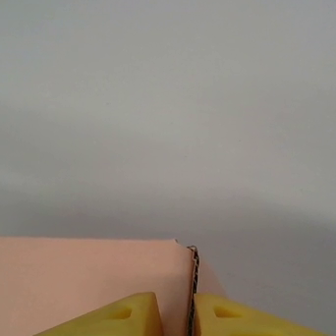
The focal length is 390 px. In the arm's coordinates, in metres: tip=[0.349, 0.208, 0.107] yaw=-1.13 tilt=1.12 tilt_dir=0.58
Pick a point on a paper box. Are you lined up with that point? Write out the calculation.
Paper box: pixel (18, 292)
Spot straight below the gripper: (171, 313)
Gap right in the picture ≈ -0.048 m
Gap up in the picture ≈ 0.011 m
Picture right, in the arm's axes = (cos(yaw), sin(yaw)) = (cos(-1.13), sin(-1.13)) = (0.427, -0.904)
Picture up, in the arm's axes = (-sin(yaw), cos(yaw)) = (0.904, 0.427)
Move = gap right × picture right + gap up × picture up = -0.048 × (0.427, -0.904) + 0.011 × (0.904, 0.427) = (-0.011, 0.048) m
Goal = tip + move = (0.349, 0.208) + (-0.011, 0.048) = (0.338, 0.256) m
Distance to move = √((-0.011)² + 0.048²) = 0.049 m
Lined up (within 0.02 m)? 0.049 ≥ 0.02, so no
